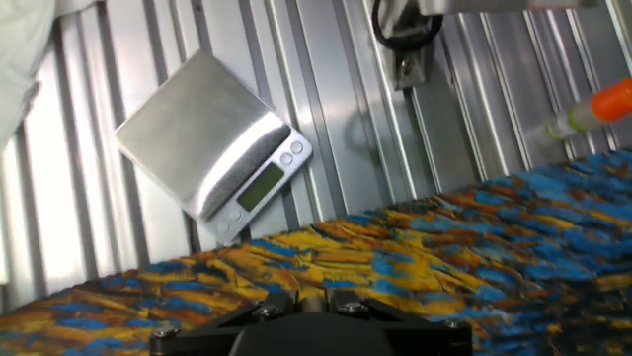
### Could you estimate how far the silver kitchen scale at pixel [204, 136] is from the camera, in m? A rough figure will do. Reply in plain English.
It's roughly 0.35 metres from the lens.

### Could you tell me whether the silver kitchen scale at pixel [204, 136] would fit into a gap 0.06 metres wide?
No.

